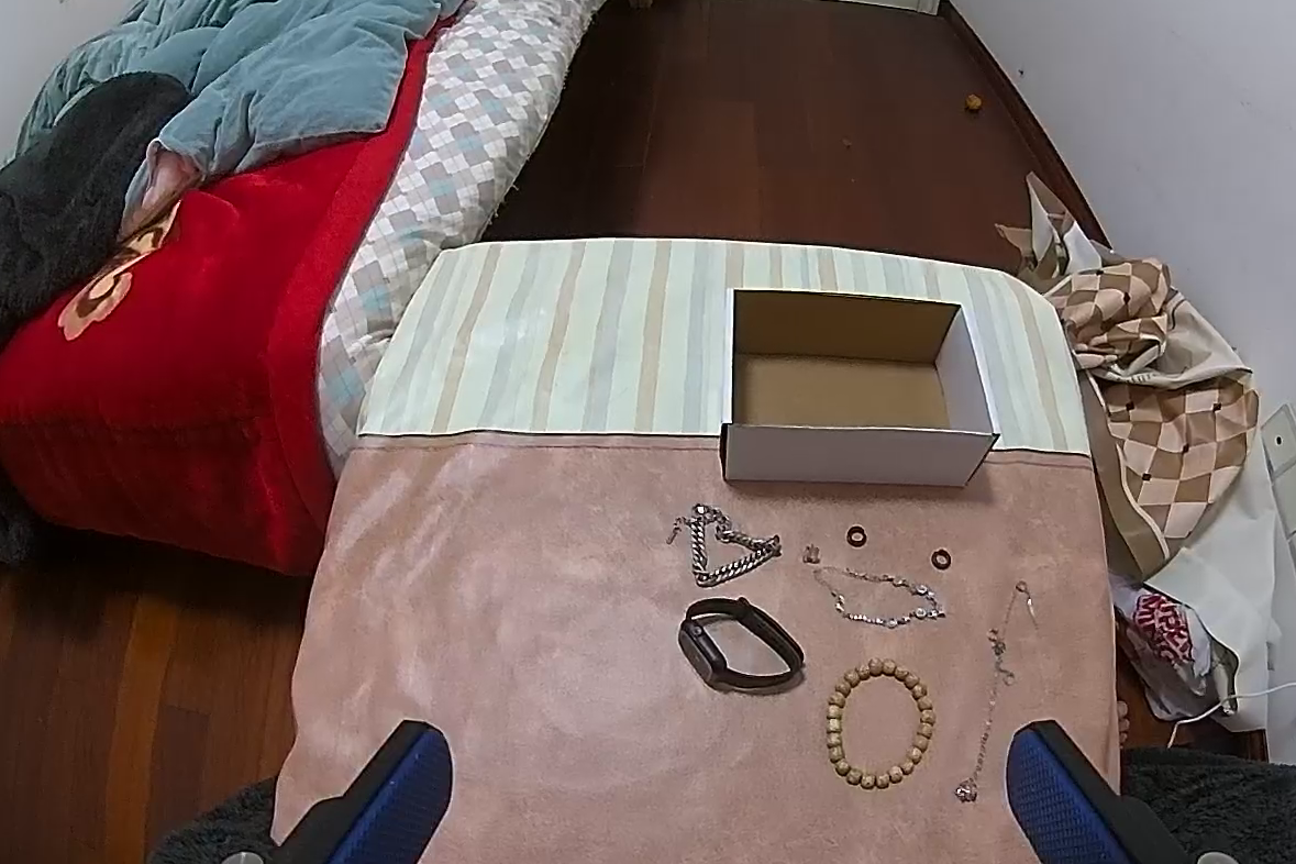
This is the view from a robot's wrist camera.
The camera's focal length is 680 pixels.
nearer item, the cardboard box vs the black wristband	the black wristband
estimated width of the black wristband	7 centimetres
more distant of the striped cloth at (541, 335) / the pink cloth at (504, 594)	the striped cloth
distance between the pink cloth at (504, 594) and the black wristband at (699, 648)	13 centimetres
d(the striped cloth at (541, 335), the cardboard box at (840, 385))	24 centimetres
